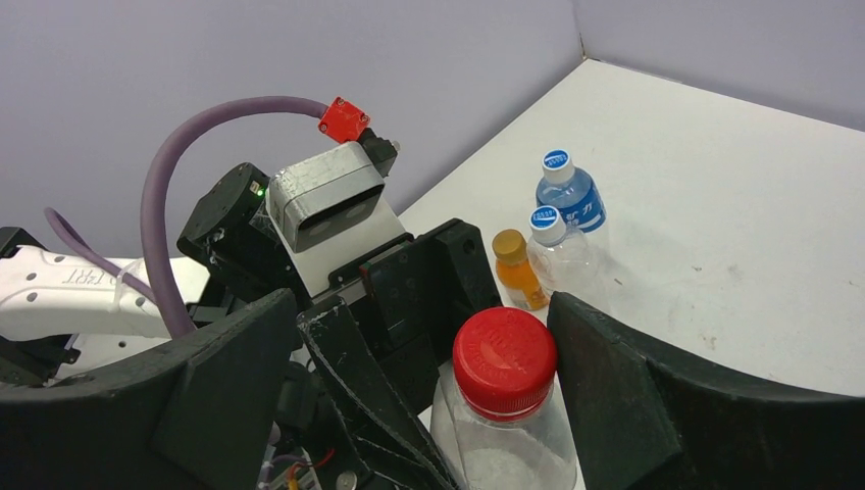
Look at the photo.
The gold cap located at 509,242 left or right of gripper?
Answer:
right
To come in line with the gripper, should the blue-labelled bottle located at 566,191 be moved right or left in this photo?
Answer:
left
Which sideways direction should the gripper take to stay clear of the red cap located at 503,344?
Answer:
left
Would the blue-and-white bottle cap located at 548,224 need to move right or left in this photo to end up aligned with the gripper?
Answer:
left
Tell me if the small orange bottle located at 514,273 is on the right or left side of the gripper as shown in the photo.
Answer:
right
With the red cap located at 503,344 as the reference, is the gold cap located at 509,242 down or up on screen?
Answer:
up
